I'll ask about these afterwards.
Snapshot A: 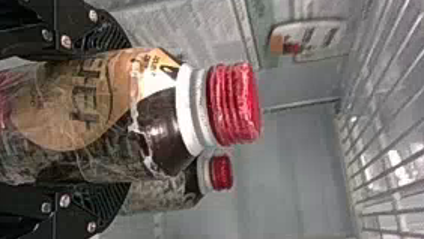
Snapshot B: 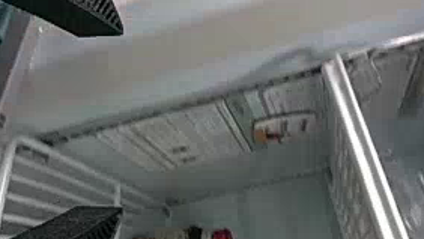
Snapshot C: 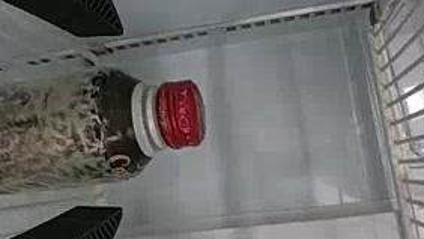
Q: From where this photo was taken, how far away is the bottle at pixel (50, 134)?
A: It's roughly 16.6 centimeters from the lens.
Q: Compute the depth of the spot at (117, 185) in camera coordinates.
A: 34.8 centimeters, roughly.
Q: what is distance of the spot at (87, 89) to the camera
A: It's about 16.8 centimeters away.
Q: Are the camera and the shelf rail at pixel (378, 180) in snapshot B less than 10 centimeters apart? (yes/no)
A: No.
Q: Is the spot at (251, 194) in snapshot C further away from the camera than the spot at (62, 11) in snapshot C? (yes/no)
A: Yes.
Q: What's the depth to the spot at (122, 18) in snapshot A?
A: That's 26.2 centimeters.
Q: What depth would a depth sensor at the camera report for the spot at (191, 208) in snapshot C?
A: About 33.0 centimeters from the camera.
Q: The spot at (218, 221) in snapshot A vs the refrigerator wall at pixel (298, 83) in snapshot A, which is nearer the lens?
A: The refrigerator wall at pixel (298, 83) in snapshot A is closer.
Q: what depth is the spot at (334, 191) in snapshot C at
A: Its depth is about 30.1 centimeters.
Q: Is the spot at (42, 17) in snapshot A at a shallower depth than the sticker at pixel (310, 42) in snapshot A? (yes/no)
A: Yes.
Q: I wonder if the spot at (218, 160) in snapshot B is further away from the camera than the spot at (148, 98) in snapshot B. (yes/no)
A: Yes.
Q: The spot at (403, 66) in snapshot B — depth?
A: I'd say 28.5 centimeters.
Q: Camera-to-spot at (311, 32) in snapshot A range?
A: Approximately 28.1 centimeters.
